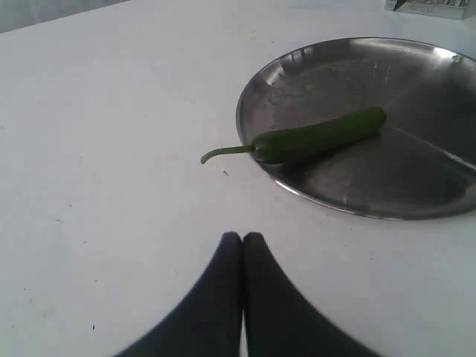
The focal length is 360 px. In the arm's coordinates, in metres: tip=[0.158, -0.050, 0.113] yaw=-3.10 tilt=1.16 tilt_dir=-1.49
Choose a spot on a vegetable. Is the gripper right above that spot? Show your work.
Vegetable: pixel (320, 135)
Where the gripper would land: below the image
Gap right in the image ~ 0.060 m
Gap up in the image ~ 0.168 m
Image right, in the arm's axes = (cos(yaw), sin(yaw)) = (cos(-3.10), sin(-3.10)) = (-0.999, -0.042)
Image up, in the arm's axes = (-sin(yaw), cos(yaw)) = (0.042, -0.999)
Move = gap right * image right + gap up * image up = 0.060 * (-0.999, -0.042) + 0.168 * (0.042, -0.999) = (-0.053, -0.170) m
Goal = tip + move = (0.158, -0.050) + (-0.053, -0.170) = (0.105, -0.220) m
Distance to move = sqrt((-0.053)**2 + (-0.170)**2) = 0.178 m
Lined up (within 0.02 m)? 0.178 >= 0.02, so no
